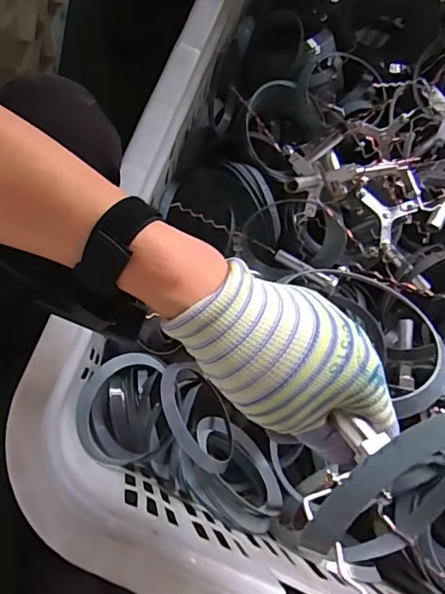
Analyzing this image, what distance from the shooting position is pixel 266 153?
0.608 metres

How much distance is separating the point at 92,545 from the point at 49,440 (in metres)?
0.074

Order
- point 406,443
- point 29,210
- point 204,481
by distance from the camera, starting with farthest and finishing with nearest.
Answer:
point 204,481 > point 29,210 > point 406,443

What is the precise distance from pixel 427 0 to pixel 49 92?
0.620 metres

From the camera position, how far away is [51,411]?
34.5 cm

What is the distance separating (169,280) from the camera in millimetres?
248

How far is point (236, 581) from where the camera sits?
0.363 meters

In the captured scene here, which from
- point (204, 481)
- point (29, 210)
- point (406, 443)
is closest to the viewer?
point (406, 443)

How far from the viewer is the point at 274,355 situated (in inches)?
10.02

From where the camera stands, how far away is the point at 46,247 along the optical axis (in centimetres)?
26.7

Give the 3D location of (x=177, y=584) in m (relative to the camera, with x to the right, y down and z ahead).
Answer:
(-0.035, 0.190, 0.339)

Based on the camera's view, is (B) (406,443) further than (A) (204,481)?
No

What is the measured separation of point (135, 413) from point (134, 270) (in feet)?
1.086

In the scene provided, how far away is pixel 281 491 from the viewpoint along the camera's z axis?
0.552 meters

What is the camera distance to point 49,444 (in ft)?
1.120

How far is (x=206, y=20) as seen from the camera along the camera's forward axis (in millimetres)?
416

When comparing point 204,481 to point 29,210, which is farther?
point 204,481

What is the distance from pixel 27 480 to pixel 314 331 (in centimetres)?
22.2

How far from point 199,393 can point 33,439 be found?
0.246 metres

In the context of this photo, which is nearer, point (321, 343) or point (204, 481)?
point (321, 343)

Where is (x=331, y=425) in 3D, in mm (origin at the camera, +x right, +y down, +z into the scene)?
(54, 68, 286)

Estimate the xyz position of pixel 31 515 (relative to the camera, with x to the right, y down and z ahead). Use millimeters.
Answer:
(-133, 148, 322)

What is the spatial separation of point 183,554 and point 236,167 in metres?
0.396
